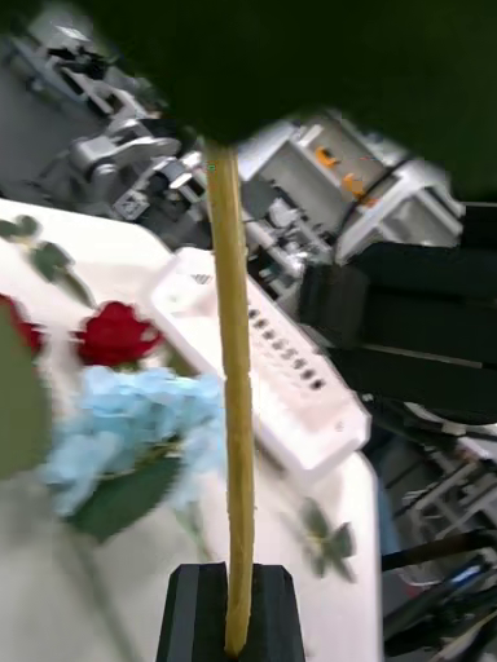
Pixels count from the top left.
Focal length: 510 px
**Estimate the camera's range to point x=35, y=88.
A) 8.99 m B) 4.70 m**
B)

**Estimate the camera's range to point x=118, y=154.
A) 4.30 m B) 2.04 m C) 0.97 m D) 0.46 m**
B)

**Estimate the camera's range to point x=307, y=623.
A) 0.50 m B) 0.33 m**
A)

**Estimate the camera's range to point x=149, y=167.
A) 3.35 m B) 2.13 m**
B)

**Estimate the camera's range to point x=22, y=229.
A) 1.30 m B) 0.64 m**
B)

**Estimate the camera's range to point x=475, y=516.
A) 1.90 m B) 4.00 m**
B)

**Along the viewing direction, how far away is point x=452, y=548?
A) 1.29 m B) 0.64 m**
A)

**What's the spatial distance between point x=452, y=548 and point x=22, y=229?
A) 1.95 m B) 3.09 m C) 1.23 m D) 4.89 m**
C)

